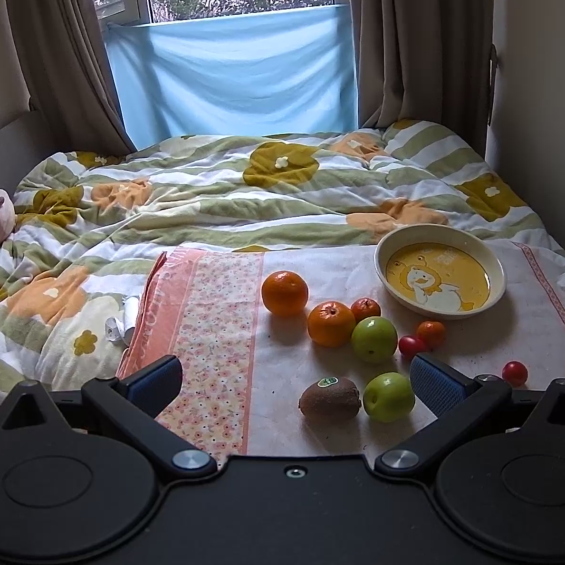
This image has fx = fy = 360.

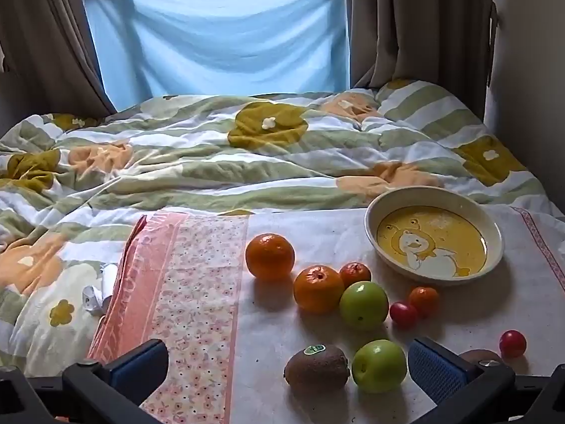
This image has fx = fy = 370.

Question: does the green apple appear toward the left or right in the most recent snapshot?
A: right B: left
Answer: A

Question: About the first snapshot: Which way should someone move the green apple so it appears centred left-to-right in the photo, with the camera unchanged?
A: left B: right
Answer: A

